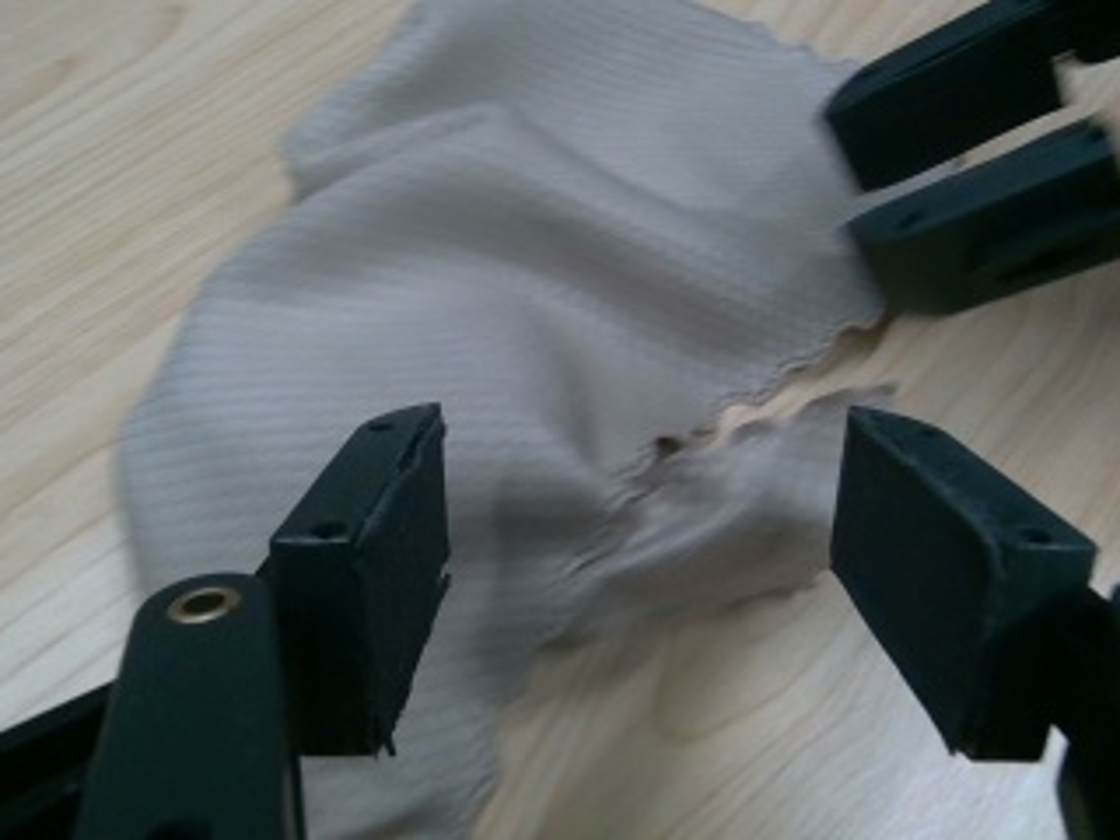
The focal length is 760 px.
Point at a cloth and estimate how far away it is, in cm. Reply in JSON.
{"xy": [526, 334], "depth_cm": 12.7}
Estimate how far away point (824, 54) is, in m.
0.209
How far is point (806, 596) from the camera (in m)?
0.133
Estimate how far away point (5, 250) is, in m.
0.170
